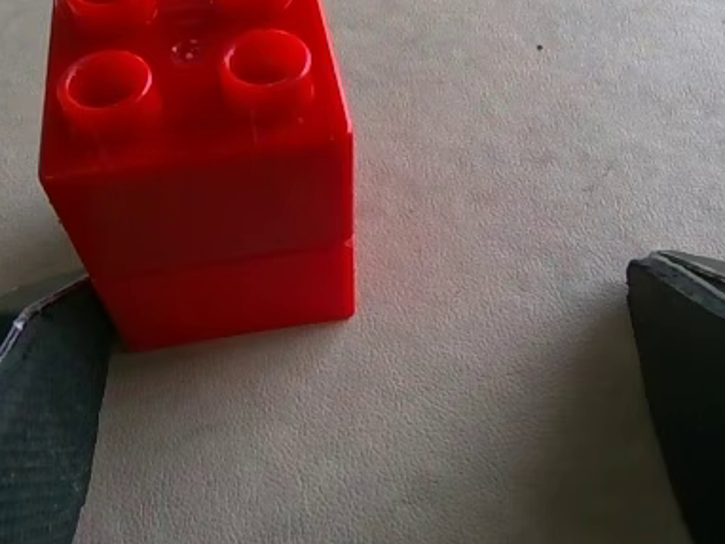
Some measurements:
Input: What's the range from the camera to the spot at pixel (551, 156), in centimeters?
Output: 11.7 centimeters
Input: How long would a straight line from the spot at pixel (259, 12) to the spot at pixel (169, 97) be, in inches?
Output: 0.6 inches
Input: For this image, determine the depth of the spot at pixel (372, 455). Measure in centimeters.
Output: 9.3 centimeters
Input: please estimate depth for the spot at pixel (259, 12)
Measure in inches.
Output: 3.3 inches
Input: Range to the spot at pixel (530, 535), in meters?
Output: 0.089 meters
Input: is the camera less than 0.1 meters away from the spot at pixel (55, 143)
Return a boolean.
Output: True
